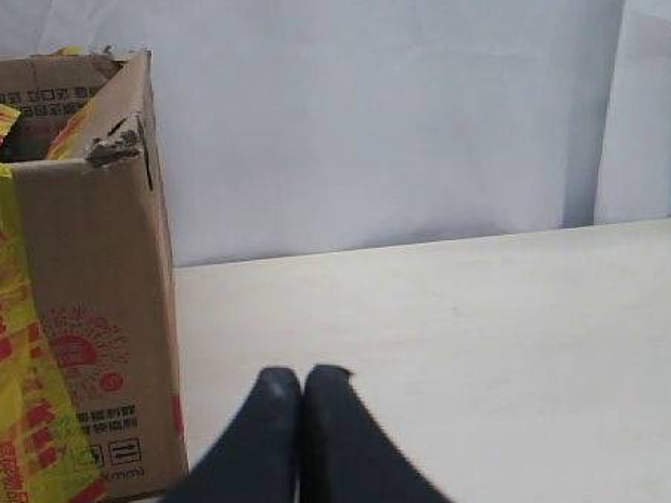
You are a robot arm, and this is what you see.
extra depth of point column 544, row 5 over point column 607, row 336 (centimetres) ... 12.3
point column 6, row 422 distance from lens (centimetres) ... 34.8
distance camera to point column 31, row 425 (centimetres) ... 35.4
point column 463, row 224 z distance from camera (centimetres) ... 70.6
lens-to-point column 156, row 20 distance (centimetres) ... 59.1
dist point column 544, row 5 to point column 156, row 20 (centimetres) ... 32.4
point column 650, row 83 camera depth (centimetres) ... 66.3
